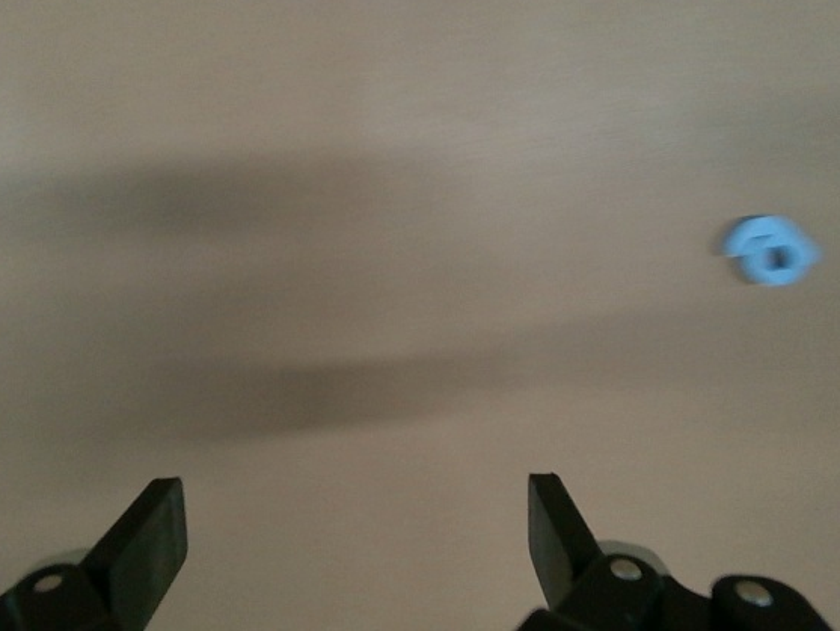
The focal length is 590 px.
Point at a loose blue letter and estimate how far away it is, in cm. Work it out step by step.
Position in the image: (766, 251)
Endpoints: (744, 277), (794, 222)
Size in pixels = √((794 - 744)² + (277 - 222)²) = 74 px
Actual size ≈ 3.0 cm
Distance from the camera = focal length · actual size / size in pixels = 590 · 3.0 / 74 = 23.9 cm
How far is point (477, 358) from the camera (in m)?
0.257
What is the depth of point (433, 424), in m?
0.263
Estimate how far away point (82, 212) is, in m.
0.243
